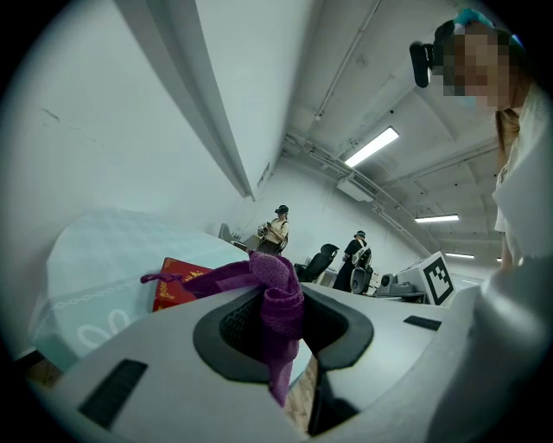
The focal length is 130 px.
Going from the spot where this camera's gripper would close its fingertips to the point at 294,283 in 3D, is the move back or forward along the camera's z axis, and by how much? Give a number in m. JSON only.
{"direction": "back", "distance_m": 0.026}

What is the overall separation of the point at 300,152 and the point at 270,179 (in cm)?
103.1

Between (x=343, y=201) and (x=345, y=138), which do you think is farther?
(x=343, y=201)

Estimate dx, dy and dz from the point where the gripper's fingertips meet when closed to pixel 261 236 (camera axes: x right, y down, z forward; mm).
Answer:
(-282, 227, 2088)

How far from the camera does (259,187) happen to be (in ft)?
9.342

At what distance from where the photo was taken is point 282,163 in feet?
11.194

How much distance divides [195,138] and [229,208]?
1452 mm

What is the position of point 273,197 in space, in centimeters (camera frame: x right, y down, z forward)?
(-10.1, -57.9, 331.0)

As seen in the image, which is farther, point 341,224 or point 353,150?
point 341,224

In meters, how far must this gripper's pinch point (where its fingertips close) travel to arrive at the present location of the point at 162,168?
0.850

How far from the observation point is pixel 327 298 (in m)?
0.069

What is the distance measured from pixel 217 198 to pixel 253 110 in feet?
3.330

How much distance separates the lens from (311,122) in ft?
6.810

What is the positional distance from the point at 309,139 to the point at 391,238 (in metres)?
4.199

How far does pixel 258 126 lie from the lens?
113.3 cm

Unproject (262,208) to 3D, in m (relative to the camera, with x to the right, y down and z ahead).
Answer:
(-0.382, -0.306, 3.249)

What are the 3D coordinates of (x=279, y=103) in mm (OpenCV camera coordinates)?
(25, -1383, 1238)

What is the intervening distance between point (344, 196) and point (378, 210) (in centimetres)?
111.0

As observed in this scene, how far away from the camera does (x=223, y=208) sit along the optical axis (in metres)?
1.823

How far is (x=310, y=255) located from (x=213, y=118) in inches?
130.61

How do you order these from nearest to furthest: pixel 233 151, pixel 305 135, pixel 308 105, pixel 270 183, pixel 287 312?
pixel 287 312 → pixel 233 151 → pixel 308 105 → pixel 305 135 → pixel 270 183

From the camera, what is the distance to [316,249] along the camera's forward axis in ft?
10.904

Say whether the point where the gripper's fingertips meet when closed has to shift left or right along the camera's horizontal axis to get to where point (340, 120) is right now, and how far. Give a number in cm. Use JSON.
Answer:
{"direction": "right", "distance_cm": 113.7}

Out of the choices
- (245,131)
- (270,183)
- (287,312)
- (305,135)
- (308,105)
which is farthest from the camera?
(270,183)

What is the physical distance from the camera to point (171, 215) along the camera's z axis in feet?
2.639

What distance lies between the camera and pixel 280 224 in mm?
2214

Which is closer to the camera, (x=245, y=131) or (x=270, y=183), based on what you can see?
(x=245, y=131)
